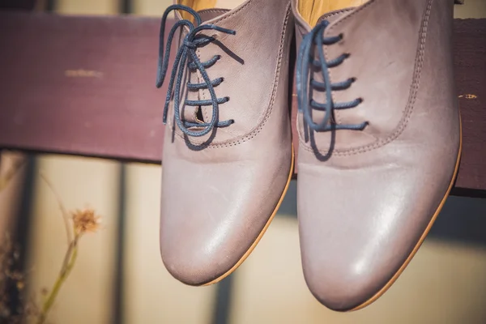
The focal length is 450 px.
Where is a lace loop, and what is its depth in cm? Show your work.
Pixel: (191, 63)
Edge pixels: (180, 5), (198, 136)
Size in the image = √((198 - 180)² + (136 - 5)²) = 132 px
Physical size ≈ 9.0 cm
Distance = focal length · physical size / size in the image = 450 · 9.0 / 132 = 30.7 cm
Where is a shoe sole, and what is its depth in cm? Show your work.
Pixel: (422, 236)
Edge pixels: (352, 311), (459, 115)
Size in the image = √((459 - 352)² + (311 - 115)²) = 223 px
Physical size ≈ 12.9 cm
Distance = focal length · physical size / size in the image = 450 · 12.9 / 223 = 26.0 cm
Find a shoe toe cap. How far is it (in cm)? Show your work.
Pixel: (215, 216)
Edge pixels: (167, 268), (262, 164)
Size in the image = √((262 - 167)² + (268 - 164)²) = 141 px
Physical size ≈ 9.1 cm
Distance = focal length · physical size / size in the image = 450 · 9.1 / 141 = 29.0 cm
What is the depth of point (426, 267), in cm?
39.0
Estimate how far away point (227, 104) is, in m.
0.305
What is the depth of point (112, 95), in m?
0.419
